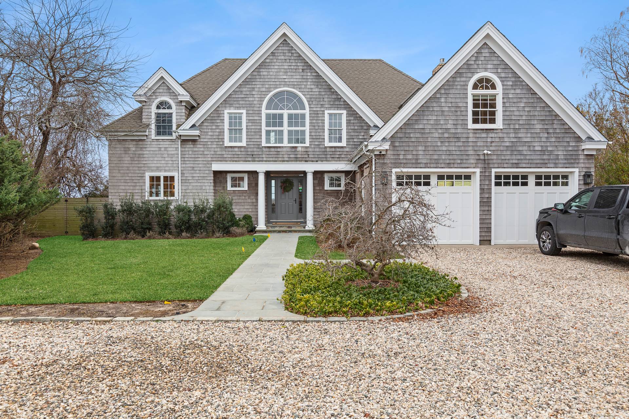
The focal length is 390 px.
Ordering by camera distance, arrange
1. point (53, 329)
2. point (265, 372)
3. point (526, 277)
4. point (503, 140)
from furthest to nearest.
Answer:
point (503, 140), point (526, 277), point (53, 329), point (265, 372)

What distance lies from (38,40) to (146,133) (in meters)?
4.61

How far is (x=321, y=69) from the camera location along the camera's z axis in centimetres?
1623

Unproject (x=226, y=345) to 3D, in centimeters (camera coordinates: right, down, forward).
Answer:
(-97, 151, 432)

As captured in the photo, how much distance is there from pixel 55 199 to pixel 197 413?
12.2 meters

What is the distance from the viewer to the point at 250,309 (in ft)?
18.7

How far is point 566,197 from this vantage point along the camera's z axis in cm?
1284

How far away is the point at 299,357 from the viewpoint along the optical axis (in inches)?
157

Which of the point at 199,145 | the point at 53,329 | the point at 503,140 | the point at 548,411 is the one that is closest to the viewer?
the point at 548,411

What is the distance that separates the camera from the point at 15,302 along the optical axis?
20.0 ft

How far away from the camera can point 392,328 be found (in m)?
4.90

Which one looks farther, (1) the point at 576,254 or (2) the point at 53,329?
(1) the point at 576,254

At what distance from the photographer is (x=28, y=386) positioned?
3422 millimetres

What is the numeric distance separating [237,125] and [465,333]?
13.8 meters

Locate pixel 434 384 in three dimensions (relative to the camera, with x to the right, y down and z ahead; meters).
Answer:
(1.04, 1.52, 3.39)

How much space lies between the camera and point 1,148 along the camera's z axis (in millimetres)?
8711

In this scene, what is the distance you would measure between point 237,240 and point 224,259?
13.3 feet

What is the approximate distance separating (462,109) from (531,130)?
7.88ft

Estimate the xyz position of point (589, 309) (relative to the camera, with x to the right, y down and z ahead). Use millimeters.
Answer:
(4072, 1485, 5770)

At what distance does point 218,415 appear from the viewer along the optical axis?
293cm

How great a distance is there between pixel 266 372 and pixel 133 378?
120 cm

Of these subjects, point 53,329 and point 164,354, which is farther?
point 53,329
